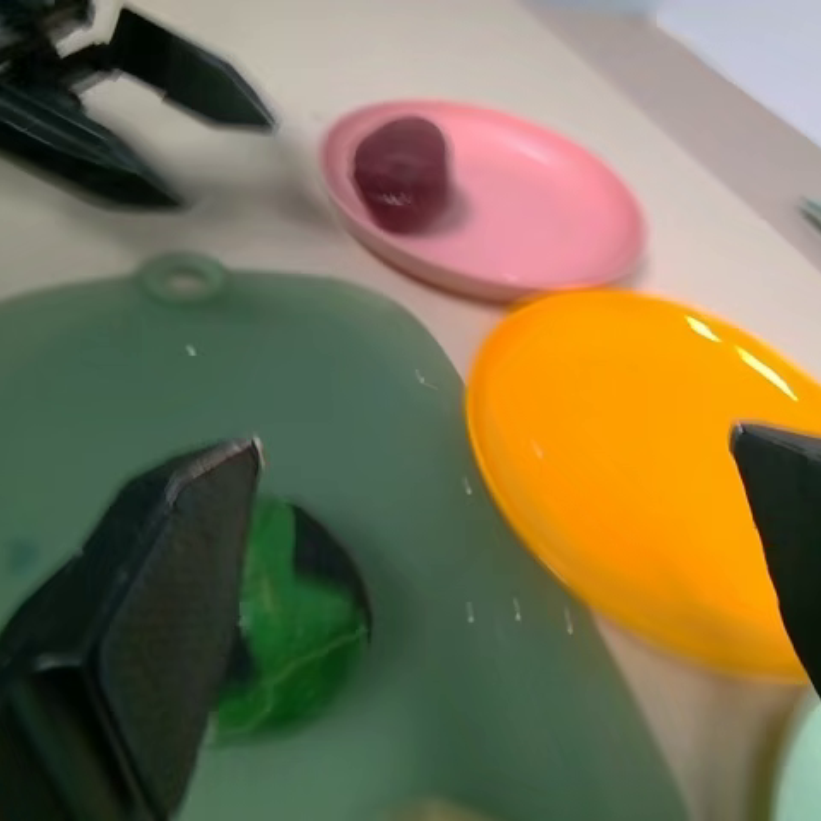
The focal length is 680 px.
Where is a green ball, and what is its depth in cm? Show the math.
Pixel: (307, 620)
Edges: (283, 725), (320, 525)
Span in pixels = sqrt((320 - 283)**2 + (725 - 525)**2) = 203 px
Physical span ~ 5.0 cm
Depth = focal length * physical span / span in pixels = 680 * 5.0 / 203 = 16.7 cm
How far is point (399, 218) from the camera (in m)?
0.361
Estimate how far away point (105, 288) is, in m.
0.292
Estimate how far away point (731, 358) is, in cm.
35.1
